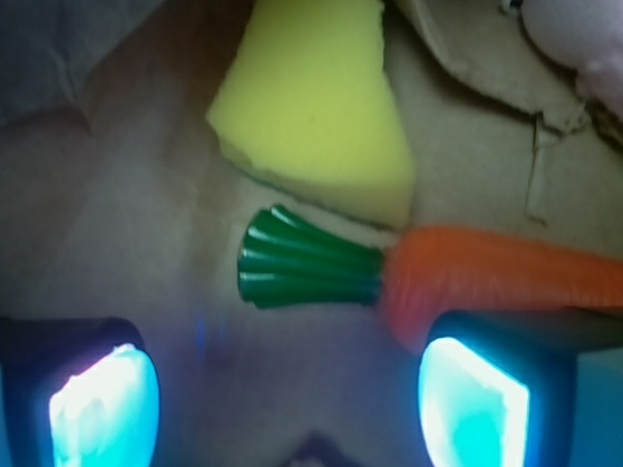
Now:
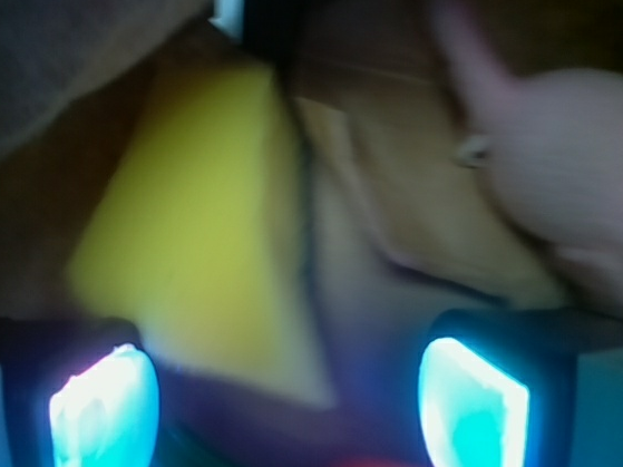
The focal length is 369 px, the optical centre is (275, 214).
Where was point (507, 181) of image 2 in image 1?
[539, 12]
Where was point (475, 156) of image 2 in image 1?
[513, 1]
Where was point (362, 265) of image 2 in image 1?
[421, 94]
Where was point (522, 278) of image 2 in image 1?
[551, 99]
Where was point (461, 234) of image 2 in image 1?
[503, 65]
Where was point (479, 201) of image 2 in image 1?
[517, 40]
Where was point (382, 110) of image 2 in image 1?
out of view
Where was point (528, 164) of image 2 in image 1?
out of view
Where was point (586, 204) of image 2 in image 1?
[596, 17]
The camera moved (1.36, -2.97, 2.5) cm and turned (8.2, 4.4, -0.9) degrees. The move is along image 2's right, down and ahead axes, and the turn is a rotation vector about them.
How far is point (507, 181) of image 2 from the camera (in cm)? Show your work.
Same point in image 1: (539, 12)
Lens distortion: too large to triangulate
Depth by eye ≈ 7.0 cm
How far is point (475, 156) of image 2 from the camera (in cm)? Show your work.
Same point in image 1: (513, 1)
Lens distortion: too large to triangulate
Depth by eye ≈ 8.0 cm
